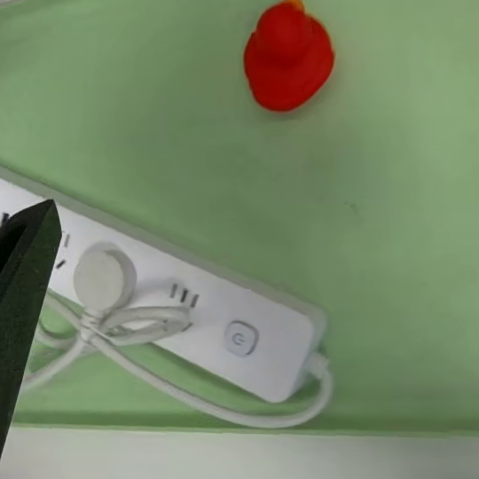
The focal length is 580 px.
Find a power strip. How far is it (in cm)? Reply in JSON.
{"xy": [252, 338], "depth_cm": 28.6}
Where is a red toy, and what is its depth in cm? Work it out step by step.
Pixel: (287, 58)
Edge pixels: (250, 87), (322, 25)
Apparent span = √((322 - 250)² + (87 - 25)²) = 95 px
True span ≈ 4.5 cm
Distance = focal length × true span / apparent span = 580 × 4.5 / 95 = 27.5 cm
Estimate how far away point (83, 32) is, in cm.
35.4
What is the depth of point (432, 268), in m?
0.28
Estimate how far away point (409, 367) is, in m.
0.29
